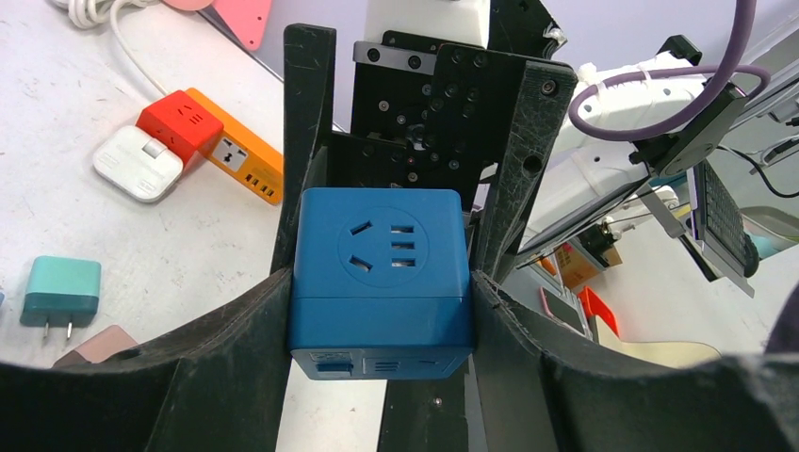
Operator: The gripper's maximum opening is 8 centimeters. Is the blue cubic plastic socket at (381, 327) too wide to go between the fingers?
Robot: No
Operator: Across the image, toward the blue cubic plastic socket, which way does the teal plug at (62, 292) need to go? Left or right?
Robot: Right
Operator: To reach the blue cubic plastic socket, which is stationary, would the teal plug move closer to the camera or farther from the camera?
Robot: Closer
